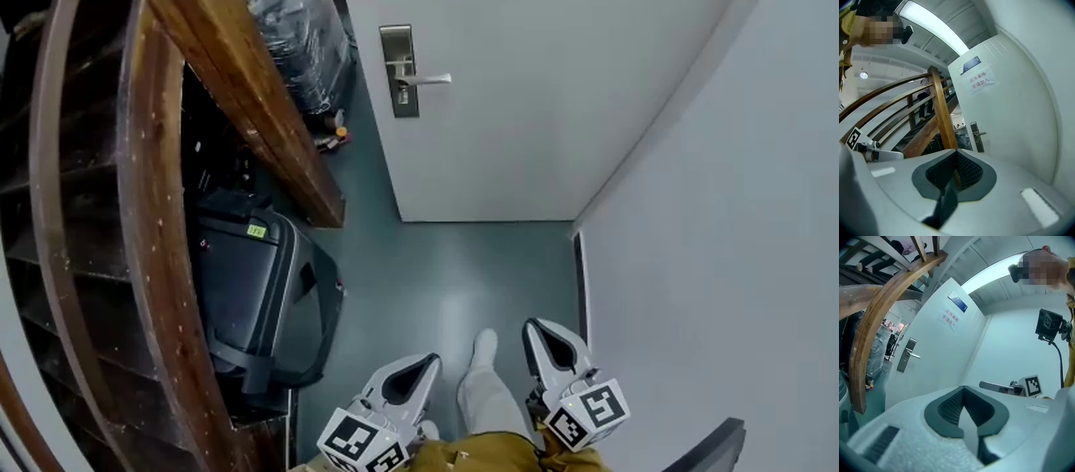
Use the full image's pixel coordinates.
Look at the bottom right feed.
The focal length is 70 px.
Measured from the camera, the surface at 968,379 is 94.9cm away.
Between the plate located at 908,355 and the surface at 967,366, the one more in the foreground is the plate located at 908,355.
Between the surface at 916,377 and the surface at 973,337, the one that comes first in depth is the surface at 916,377.
